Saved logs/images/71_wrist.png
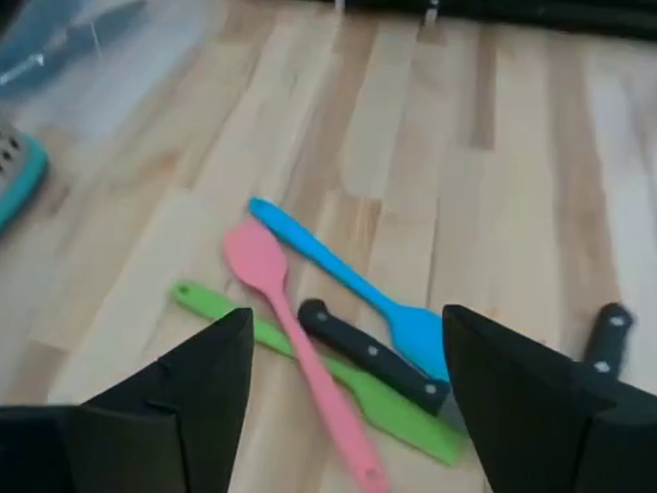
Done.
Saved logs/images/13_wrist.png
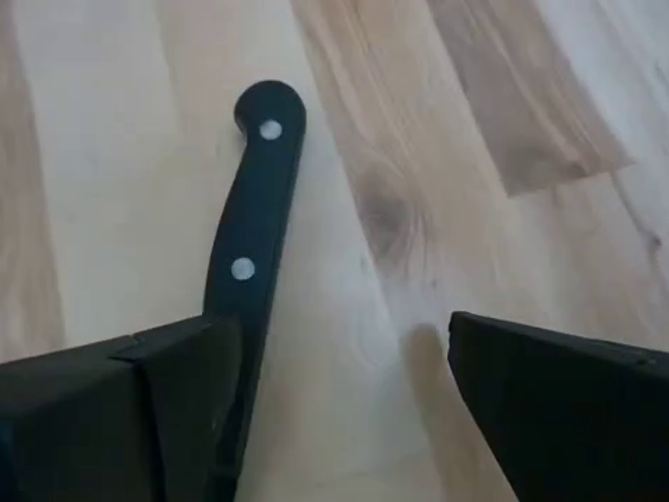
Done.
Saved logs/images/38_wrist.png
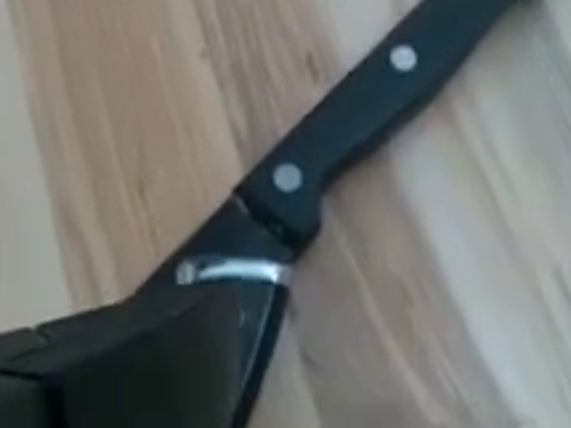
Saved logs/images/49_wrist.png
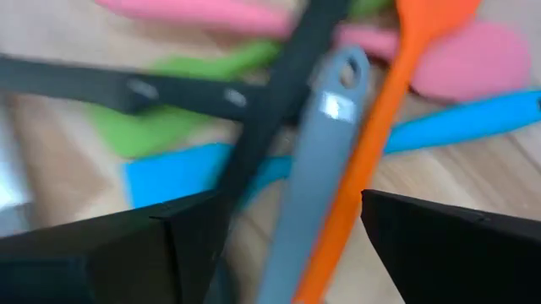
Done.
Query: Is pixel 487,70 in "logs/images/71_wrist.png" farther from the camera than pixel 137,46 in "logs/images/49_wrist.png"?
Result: Yes
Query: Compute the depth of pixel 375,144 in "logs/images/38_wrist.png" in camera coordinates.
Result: Approx. 7.6 inches
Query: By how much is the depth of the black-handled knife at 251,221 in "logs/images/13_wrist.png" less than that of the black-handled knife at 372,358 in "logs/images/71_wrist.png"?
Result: 6.2 inches
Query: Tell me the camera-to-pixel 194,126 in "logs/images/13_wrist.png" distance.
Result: Approx. 5.4 inches
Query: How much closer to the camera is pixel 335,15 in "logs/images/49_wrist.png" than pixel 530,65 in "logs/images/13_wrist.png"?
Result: 1.2 inches
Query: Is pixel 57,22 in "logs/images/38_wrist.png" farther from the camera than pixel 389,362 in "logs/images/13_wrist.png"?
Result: Yes
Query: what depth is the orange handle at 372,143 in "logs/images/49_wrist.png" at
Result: Approx. 4.8 inches
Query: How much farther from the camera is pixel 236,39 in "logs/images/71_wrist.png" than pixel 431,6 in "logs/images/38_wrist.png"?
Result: 12.0 inches
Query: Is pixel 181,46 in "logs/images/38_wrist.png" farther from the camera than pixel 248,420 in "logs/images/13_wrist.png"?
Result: Yes
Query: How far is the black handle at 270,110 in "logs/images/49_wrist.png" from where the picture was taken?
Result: Approx. 4.7 inches
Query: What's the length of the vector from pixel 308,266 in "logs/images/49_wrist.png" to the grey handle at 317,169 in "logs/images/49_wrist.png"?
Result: Approx. 1.7 inches
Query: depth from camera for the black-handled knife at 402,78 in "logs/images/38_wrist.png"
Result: Approx. 7.6 inches
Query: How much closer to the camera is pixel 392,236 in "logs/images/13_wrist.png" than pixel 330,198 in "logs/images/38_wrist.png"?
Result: 2.6 inches
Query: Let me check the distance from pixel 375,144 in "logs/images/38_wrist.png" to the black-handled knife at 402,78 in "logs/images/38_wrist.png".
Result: Approx. 0.6 inches
